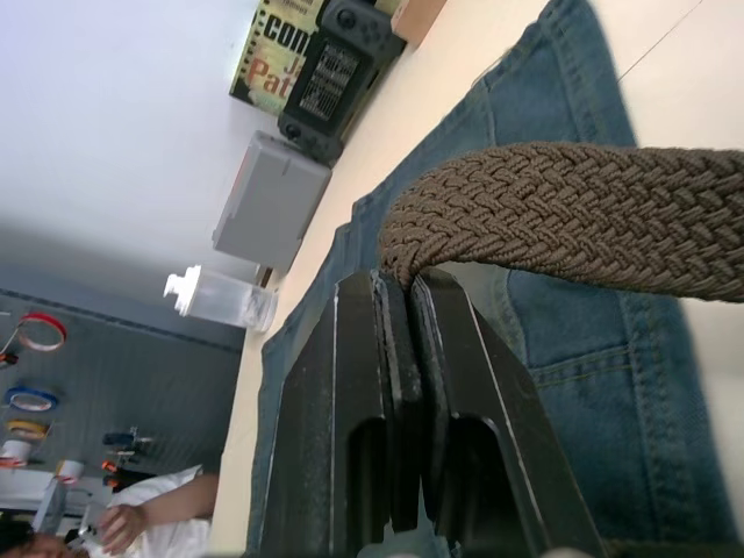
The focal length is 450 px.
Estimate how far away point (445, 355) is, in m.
0.06
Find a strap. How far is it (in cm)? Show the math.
Position in the image: (634, 220)
Edge pixels: (561, 277), (566, 145)
Span in the image = √((566 - 561)² + (277 - 145)²) = 132 px
True span ≈ 2.5 cm
Depth = focal length · true span / span in the image = 450 · 2.5 / 132 = 8.5 cm
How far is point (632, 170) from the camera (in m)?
0.08
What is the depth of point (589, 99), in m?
0.22
